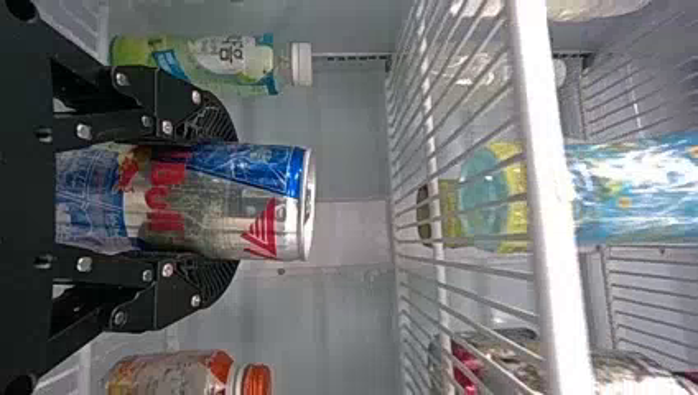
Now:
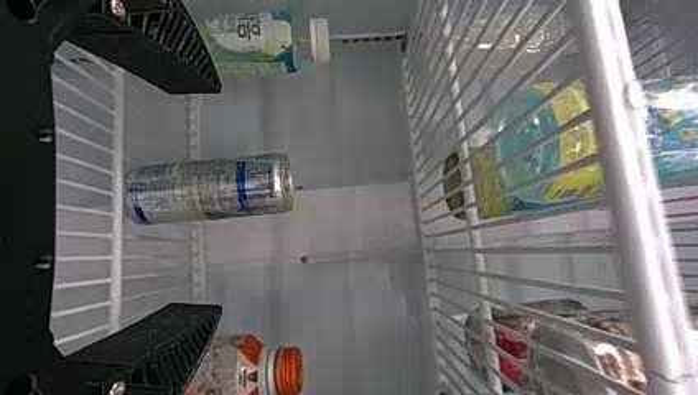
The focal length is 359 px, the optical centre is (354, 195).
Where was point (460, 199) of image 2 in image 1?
[428, 232]
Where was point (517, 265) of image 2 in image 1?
[487, 285]
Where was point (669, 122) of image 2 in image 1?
[608, 191]
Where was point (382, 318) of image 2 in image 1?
[354, 331]
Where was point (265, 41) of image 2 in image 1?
[247, 66]
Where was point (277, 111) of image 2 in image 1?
[260, 123]
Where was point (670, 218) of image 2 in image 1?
[631, 247]
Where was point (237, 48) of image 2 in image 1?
[219, 70]
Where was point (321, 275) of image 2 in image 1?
[297, 288]
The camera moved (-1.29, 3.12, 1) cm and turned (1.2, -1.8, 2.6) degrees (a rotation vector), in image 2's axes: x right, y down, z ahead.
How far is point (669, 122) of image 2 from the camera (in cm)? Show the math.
Same point in image 1: (608, 191)
Lens distortion: small
Corrected for the turn = (608, 191) rotated by (-1.2, 1.8, -2.6) degrees = (625, 186)
Disparity in y = 186 - 122 = 64 px
Pixels from centre = 186 - 195 = -9 px
Depth = (focal length * move down - pixels from centre * move ahead) / disparity = (359 * 3.12 - (-9) * 1) / 64 = (1120.08 - (-9)) / 64 = 1129.08 / 64 = 17.6 cm
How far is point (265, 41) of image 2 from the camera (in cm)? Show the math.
Same point in image 1: (247, 66)
Lens distortion: small
Corrected for the turn = (247, 66) rotated by (-1.2, 1.8, -2.6) degrees = (254, 80)
Disparity in y = 80 - 41 = 39 px
Pixels from centre = 80 - 195 = -115 px
Depth = (focal length * move down - pixels from centre * move ahead) / disparity = (359 * 3.12 - (-115) * 1) / 39 = (1120.08 - (-115)) / 39 = 1235.08 / 39 = 31.7 cm
